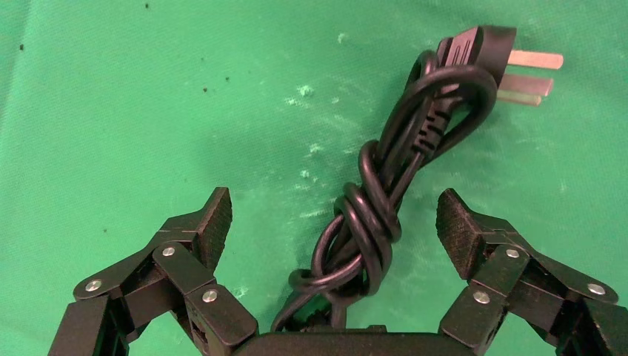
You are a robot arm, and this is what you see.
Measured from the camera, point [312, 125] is 6.9 inches away.
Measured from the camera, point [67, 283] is 8.3 inches away.
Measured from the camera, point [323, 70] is 6.6 inches away.
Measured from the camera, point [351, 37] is 6.4 inches away.
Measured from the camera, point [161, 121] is 7.1 inches away.
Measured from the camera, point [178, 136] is 7.2 inches away.
